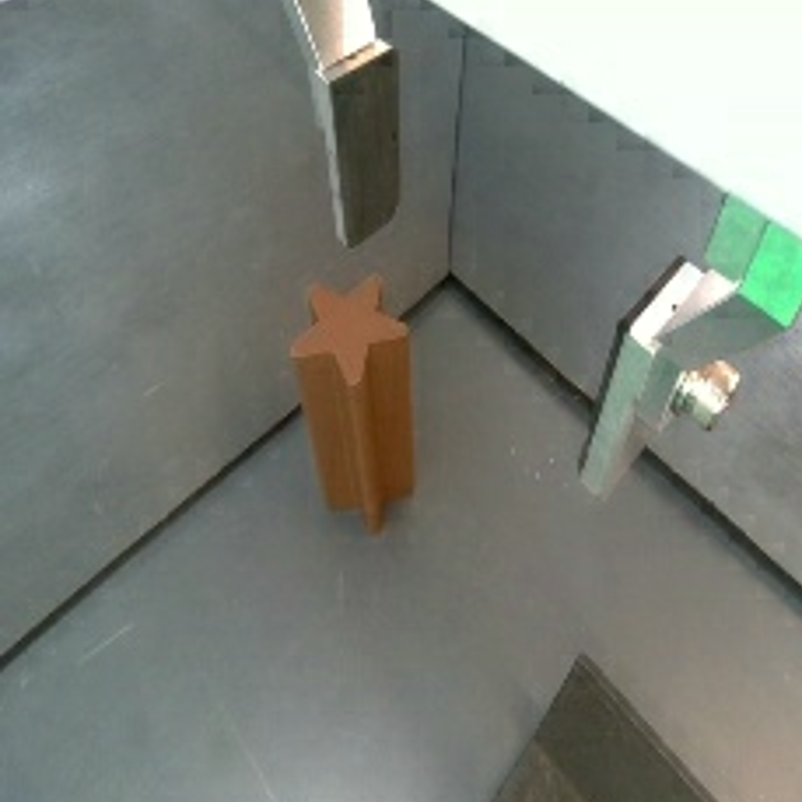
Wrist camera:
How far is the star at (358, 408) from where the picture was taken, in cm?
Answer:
about 24.8 centimetres
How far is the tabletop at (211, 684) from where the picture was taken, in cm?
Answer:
about 27.9 centimetres
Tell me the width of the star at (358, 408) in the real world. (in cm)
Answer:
about 5.2 centimetres
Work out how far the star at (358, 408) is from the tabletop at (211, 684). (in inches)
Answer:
about 5.3 inches
